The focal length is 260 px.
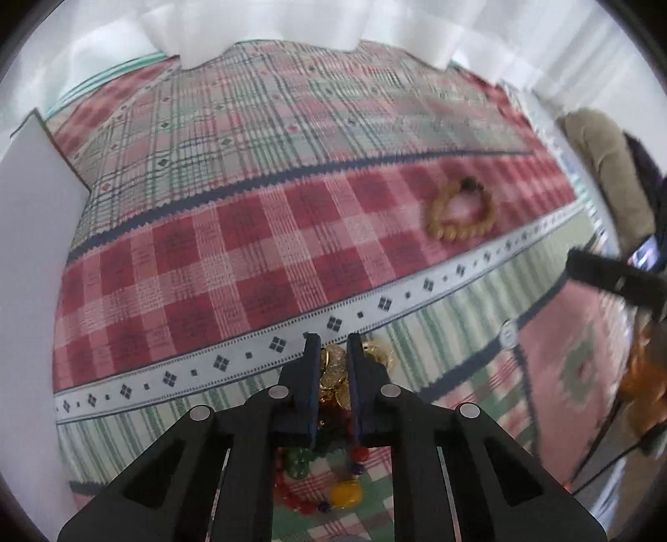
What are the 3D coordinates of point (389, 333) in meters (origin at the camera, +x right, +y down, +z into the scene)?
(0.033, 0.033, 0.142)

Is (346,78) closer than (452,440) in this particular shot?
No

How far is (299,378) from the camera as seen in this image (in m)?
0.087

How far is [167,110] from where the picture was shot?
0.164m

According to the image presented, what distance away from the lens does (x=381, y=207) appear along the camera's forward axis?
6.64 inches

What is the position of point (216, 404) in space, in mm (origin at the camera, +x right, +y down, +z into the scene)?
(-60, 66, 112)

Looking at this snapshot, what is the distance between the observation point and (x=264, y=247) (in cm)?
14.3

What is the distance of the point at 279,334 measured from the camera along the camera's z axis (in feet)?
0.429

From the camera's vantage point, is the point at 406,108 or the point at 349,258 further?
the point at 406,108

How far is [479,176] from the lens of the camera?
0.204 m

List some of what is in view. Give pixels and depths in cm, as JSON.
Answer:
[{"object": "patchwork cloth", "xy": [234, 259], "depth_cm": 13.8}]

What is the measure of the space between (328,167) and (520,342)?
0.198 metres

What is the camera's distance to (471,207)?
18.6cm

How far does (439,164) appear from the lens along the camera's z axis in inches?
7.73

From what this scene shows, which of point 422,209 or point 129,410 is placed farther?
point 422,209

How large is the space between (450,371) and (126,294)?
0.203m

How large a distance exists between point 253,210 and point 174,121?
127 millimetres

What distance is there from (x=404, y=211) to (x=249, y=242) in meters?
0.105
